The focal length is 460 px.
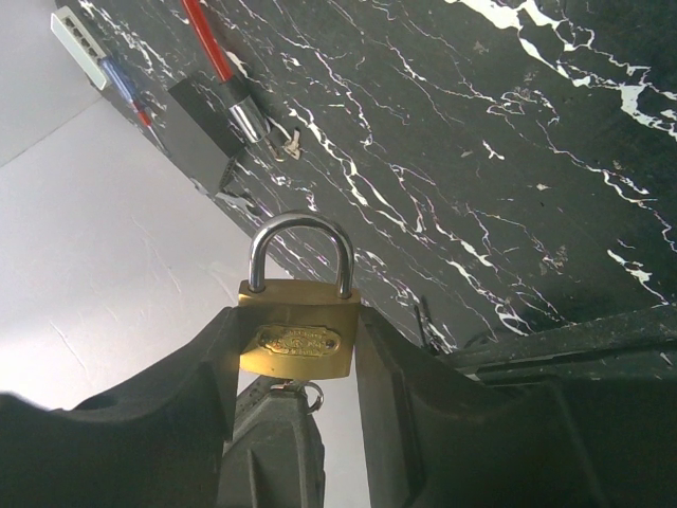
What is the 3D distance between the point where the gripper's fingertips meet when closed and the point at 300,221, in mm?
36

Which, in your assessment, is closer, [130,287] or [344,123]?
[344,123]

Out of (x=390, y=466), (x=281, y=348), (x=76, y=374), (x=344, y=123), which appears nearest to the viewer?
(x=390, y=466)

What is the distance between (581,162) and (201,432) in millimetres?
237

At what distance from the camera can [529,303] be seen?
1.181ft

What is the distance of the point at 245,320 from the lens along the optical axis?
0.138 metres

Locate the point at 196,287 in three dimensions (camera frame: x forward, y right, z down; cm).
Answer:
(76.0, -24.1, 5.6)

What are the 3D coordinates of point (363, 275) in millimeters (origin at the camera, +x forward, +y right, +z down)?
(542, 28, 25)

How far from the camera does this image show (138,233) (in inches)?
30.12

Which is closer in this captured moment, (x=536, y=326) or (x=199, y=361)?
(x=199, y=361)

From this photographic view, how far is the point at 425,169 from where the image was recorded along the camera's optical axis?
33.4cm

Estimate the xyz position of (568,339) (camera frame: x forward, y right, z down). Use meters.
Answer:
(0.359, 0.174, 0.065)

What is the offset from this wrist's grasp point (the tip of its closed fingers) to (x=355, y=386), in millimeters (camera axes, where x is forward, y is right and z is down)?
(629, 46, 205)

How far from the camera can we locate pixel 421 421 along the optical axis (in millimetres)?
65

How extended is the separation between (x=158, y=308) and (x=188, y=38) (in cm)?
45.4

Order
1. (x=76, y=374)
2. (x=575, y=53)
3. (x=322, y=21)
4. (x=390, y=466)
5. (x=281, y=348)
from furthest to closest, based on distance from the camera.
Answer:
(x=76, y=374) → (x=322, y=21) → (x=575, y=53) → (x=281, y=348) → (x=390, y=466)

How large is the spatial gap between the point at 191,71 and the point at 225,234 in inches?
14.14

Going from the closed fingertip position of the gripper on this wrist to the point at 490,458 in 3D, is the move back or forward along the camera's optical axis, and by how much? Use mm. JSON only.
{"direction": "back", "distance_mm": 99}

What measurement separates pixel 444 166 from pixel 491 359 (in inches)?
9.44

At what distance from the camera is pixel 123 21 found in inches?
19.83

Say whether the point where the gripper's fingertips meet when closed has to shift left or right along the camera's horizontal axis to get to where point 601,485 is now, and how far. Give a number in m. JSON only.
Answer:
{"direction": "right", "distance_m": 0.036}

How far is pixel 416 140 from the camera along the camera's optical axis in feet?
1.038

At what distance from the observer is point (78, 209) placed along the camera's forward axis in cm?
75.6

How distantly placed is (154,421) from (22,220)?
848mm

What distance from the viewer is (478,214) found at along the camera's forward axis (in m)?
0.328

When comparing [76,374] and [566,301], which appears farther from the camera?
[76,374]
